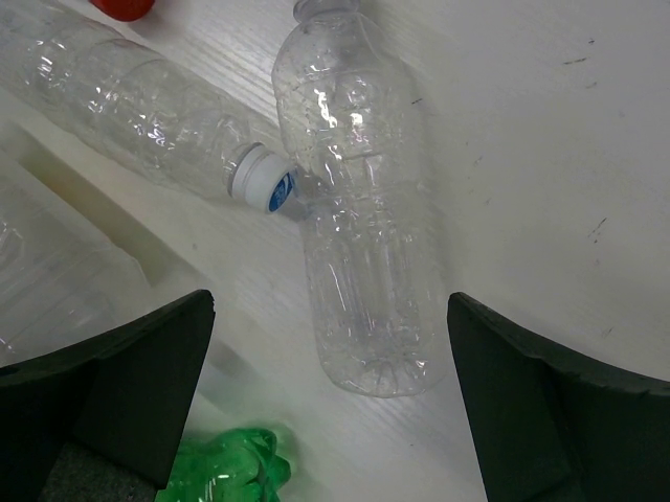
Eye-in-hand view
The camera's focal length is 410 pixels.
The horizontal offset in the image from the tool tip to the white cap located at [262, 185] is thirty-five millimetres to the left.
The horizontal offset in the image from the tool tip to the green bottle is fifty-five millimetres to the left.
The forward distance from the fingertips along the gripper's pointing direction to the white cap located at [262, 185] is seventy-two millimetres.
